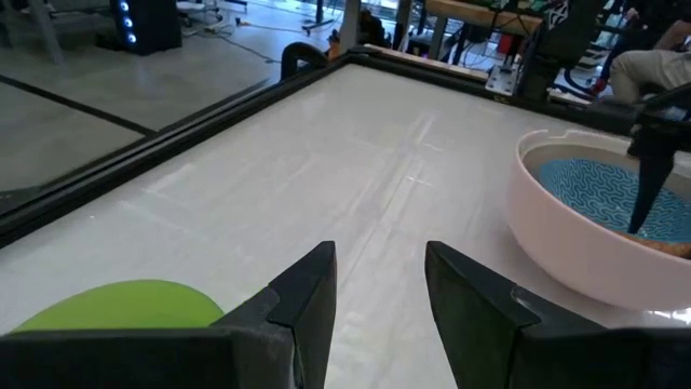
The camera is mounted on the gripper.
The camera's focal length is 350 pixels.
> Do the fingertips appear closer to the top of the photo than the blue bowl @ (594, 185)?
no
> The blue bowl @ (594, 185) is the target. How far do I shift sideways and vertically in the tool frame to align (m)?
right: 0.234 m and down: 0.051 m
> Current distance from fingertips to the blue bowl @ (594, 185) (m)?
0.334 m
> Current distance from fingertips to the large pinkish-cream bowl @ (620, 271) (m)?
0.229 m
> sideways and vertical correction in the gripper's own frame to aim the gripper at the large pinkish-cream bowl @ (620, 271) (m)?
right: 0.182 m and down: 0.077 m
